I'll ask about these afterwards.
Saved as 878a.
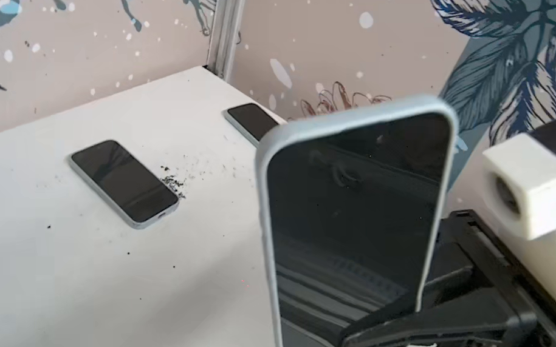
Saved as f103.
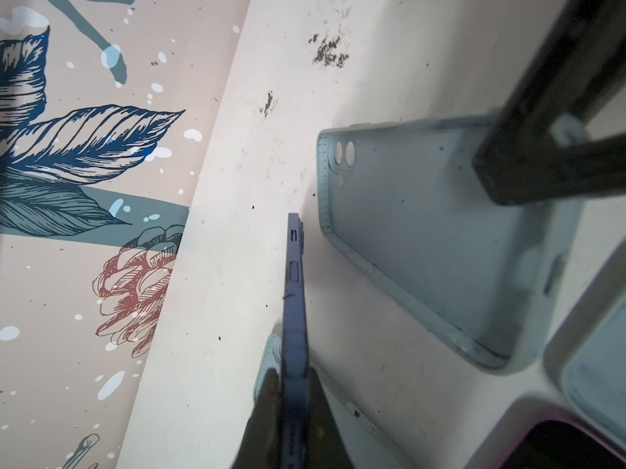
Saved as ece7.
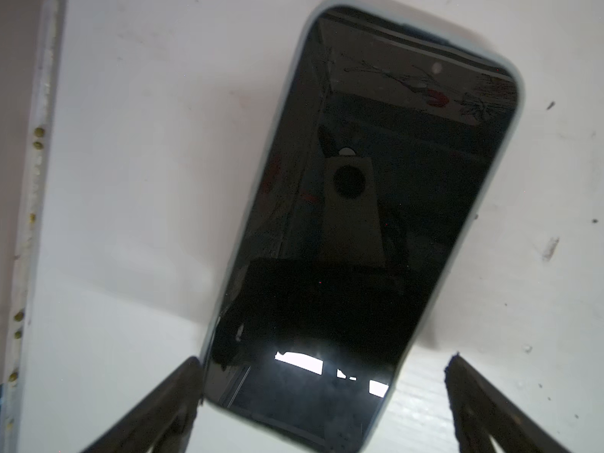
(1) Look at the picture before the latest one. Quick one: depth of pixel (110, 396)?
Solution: About 49.4 cm.
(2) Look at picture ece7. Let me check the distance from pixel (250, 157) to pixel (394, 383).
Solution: About 10.3 cm.
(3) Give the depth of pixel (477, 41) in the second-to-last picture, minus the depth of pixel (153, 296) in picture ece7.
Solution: 4.3 cm.
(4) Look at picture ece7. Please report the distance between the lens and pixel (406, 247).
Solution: About 9.3 cm.
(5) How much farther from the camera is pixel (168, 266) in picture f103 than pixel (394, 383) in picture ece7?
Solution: 36.4 cm.
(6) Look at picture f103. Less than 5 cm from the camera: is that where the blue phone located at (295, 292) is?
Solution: No.
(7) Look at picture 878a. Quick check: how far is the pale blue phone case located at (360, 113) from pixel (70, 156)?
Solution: About 48.7 cm.
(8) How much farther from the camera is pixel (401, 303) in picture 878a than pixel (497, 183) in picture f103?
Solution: 12.9 cm.
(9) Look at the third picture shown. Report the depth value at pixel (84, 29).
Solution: About 10.6 cm.
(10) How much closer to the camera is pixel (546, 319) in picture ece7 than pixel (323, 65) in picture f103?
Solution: 15.7 cm.
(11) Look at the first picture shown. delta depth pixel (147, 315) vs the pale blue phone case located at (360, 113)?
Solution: About 26.4 cm.
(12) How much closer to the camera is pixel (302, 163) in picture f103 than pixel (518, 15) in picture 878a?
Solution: 30.8 cm.
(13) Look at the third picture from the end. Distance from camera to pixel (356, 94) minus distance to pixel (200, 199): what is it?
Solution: About 18.2 cm.
